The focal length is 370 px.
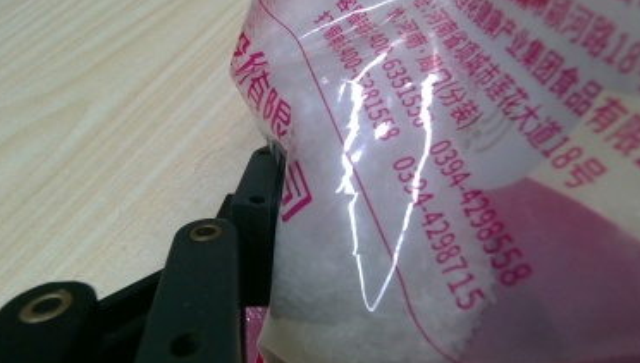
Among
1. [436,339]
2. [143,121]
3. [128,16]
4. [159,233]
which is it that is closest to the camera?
[436,339]

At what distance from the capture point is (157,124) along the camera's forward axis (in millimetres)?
139

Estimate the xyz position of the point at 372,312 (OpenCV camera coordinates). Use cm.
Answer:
(0.9, 2.3, 6.5)

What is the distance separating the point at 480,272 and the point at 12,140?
0.166 metres

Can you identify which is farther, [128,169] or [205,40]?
[205,40]

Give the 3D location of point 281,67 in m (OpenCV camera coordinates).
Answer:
(-0.009, -0.026, 0.087)

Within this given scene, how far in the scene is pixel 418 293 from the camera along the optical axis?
0.208ft

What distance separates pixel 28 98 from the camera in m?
0.151

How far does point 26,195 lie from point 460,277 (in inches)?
5.59

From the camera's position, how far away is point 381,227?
0.221 ft

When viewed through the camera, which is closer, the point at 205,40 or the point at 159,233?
the point at 159,233

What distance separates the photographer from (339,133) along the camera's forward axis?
76mm

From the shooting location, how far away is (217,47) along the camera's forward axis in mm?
156

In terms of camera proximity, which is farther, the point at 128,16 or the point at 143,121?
the point at 128,16

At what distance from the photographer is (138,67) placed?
15.4 cm

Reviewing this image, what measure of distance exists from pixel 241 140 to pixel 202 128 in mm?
16

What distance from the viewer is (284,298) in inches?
2.86

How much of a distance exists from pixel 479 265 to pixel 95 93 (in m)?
0.153

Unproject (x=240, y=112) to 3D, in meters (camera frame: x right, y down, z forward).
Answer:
(-0.030, -0.026, 0.139)

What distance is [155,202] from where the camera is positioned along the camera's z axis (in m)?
0.124

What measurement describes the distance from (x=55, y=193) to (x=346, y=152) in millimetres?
111

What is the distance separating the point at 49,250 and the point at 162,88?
0.227ft

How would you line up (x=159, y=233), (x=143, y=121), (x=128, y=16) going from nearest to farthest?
(x=159, y=233), (x=143, y=121), (x=128, y=16)
